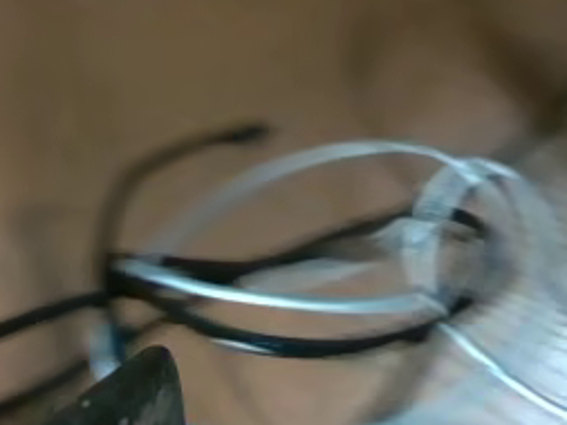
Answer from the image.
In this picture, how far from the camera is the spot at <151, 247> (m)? 0.432
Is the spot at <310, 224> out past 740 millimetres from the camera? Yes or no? No.
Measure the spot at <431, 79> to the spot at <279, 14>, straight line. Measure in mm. 90
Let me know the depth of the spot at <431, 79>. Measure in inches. 11.5
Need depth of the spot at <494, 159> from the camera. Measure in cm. 27.7
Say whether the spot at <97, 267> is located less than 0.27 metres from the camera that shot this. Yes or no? No.
